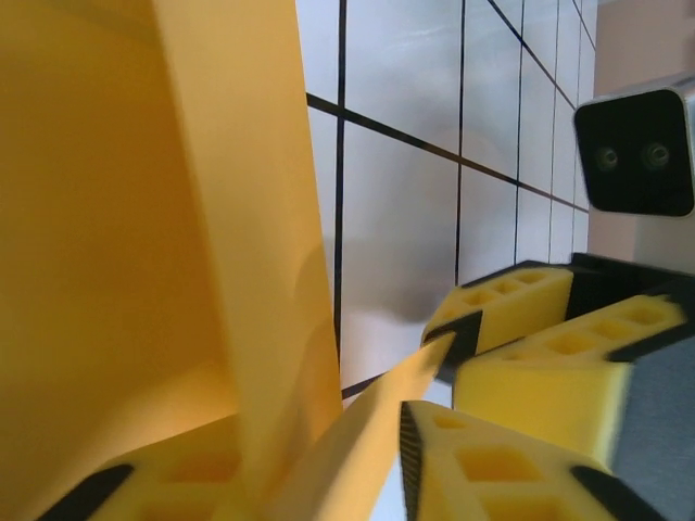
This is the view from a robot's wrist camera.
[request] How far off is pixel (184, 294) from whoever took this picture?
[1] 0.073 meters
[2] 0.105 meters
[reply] 2
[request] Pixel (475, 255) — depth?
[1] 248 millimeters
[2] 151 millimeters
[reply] 1
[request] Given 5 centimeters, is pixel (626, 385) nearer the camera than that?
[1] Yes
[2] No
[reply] 2
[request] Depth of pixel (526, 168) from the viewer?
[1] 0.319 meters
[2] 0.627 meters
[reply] 1
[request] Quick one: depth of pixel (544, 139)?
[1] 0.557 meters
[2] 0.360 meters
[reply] 2
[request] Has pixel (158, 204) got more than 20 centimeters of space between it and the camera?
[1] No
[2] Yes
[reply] 1
